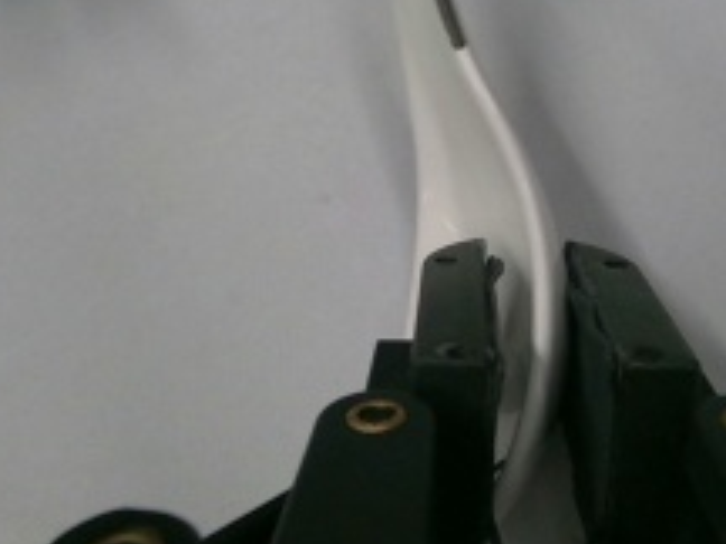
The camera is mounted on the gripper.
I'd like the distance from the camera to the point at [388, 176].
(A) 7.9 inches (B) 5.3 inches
B
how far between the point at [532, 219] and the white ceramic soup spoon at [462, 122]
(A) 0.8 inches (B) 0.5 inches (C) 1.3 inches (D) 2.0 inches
C
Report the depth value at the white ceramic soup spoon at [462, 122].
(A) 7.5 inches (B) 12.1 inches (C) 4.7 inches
C
